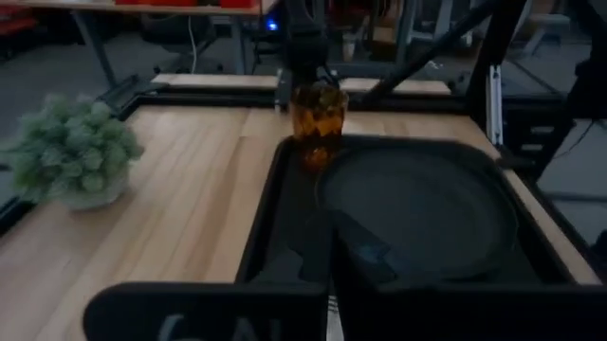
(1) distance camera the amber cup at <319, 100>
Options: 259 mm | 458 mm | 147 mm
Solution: 458 mm
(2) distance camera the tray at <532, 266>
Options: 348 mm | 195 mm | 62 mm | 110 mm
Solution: 348 mm
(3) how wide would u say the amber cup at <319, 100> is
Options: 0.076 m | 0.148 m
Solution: 0.076 m
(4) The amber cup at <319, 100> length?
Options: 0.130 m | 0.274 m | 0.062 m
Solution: 0.130 m
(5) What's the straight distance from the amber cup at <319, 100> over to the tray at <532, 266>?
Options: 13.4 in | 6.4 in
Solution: 13.4 in
